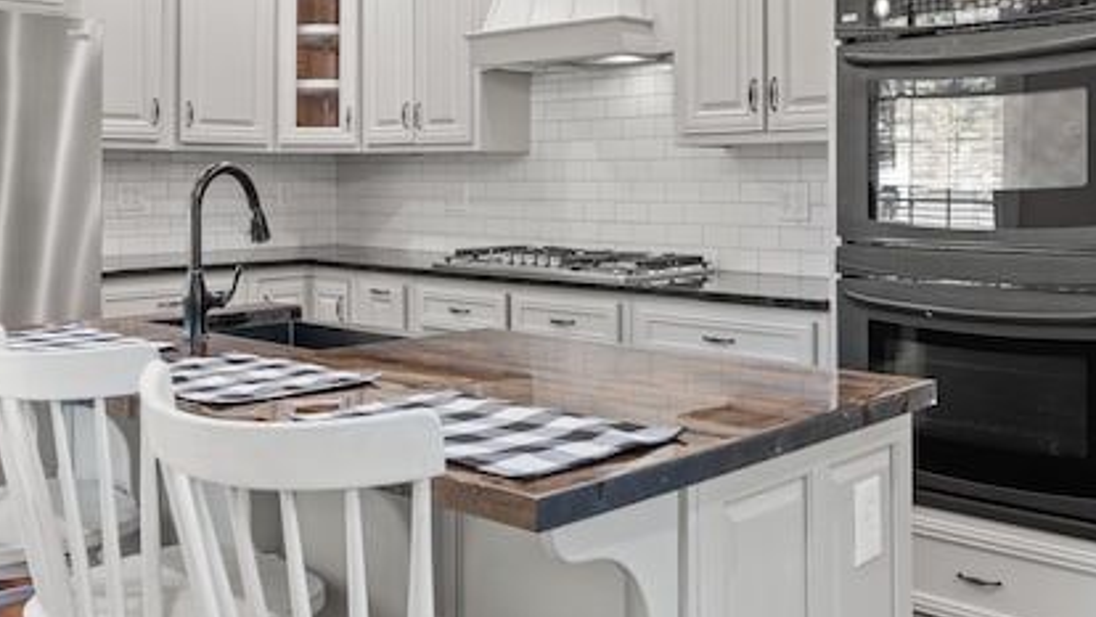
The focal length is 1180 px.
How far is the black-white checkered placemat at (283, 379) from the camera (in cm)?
202.9
